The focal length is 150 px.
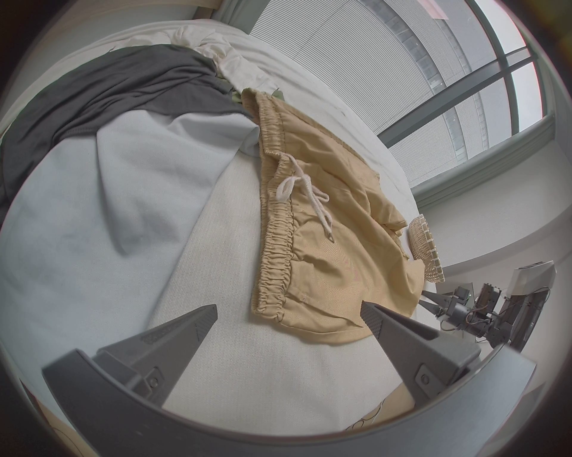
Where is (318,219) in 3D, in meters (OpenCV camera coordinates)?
(0.043, -0.012, 0.199)

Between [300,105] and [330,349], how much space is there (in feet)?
1.63

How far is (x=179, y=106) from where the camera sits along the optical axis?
11.6 centimetres

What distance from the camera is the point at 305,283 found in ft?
0.51

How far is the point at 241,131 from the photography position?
0.508 ft

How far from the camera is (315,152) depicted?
0.19 metres

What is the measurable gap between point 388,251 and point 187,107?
379mm

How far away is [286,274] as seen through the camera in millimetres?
144

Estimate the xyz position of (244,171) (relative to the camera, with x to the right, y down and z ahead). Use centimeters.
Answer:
(-4.9, -6.8, 17.4)

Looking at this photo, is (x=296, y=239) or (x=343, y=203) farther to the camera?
(x=343, y=203)

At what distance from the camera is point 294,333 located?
0.447ft

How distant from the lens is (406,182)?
1014 millimetres

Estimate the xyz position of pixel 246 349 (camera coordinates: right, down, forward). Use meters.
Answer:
(-0.033, 0.103, 0.108)

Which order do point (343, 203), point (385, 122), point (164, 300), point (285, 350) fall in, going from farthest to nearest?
1. point (385, 122)
2. point (343, 203)
3. point (285, 350)
4. point (164, 300)

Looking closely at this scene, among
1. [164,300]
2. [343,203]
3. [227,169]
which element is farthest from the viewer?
[343,203]

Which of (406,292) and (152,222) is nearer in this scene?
(152,222)

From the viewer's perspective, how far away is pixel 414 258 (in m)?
0.43

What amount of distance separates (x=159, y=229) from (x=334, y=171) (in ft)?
0.72

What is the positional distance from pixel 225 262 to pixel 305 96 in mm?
516

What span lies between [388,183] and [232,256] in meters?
0.67

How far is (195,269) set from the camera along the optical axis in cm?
11.2

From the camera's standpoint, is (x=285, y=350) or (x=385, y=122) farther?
(x=385, y=122)

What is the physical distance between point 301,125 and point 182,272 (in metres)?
0.21
